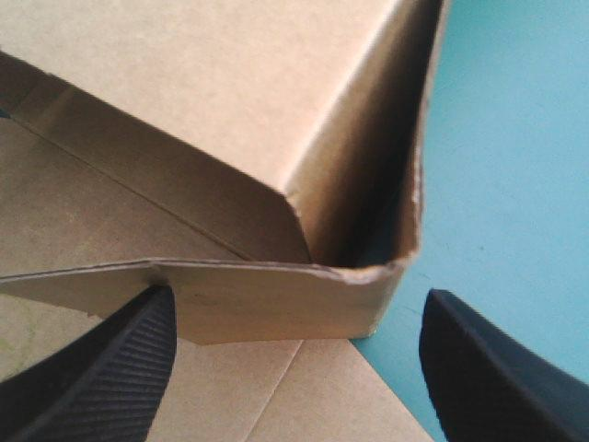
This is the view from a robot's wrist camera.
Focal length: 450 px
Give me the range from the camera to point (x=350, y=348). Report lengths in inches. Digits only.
10.0
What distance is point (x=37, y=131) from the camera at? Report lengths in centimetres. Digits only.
32.8
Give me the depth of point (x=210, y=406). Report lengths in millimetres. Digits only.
253
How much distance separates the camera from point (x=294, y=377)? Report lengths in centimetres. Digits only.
25.3
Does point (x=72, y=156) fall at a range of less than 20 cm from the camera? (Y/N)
N
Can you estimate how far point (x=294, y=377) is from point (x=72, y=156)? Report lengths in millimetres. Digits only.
213
